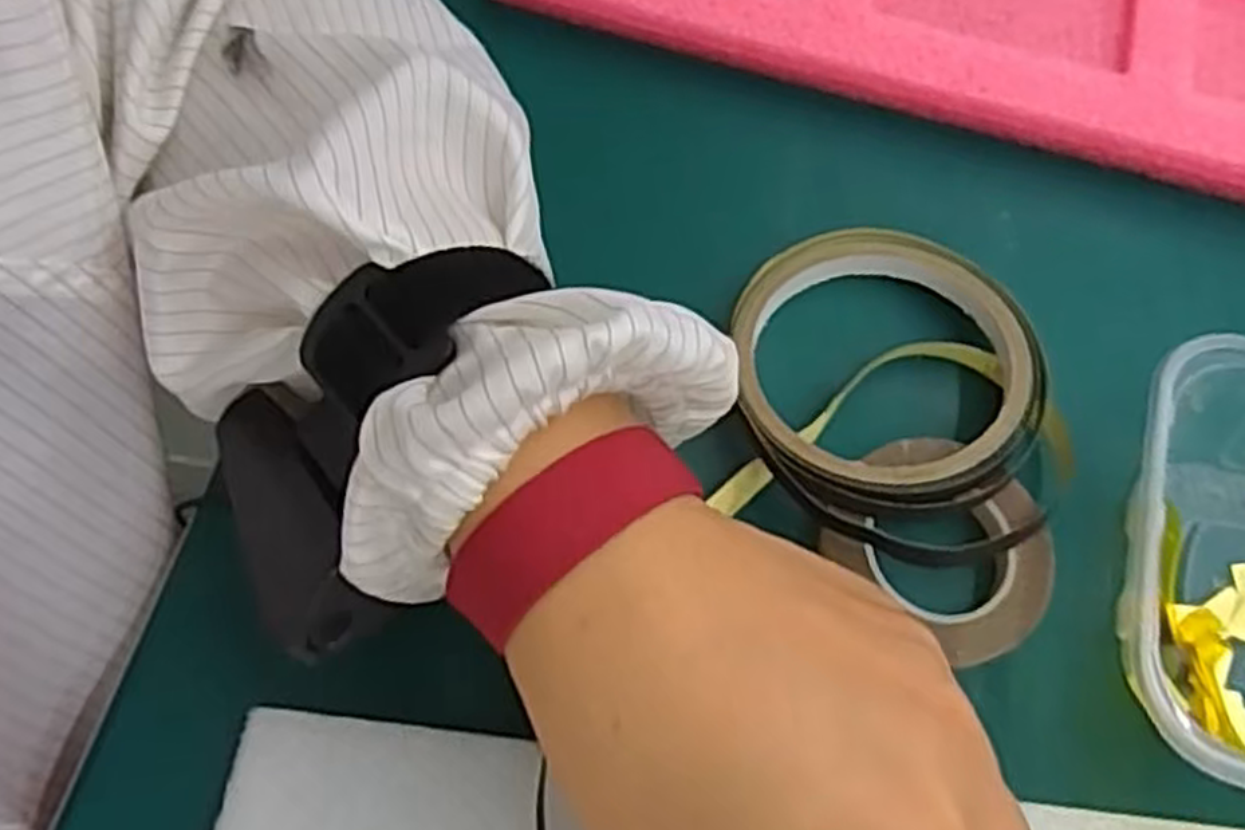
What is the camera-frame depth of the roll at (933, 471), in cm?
30.7
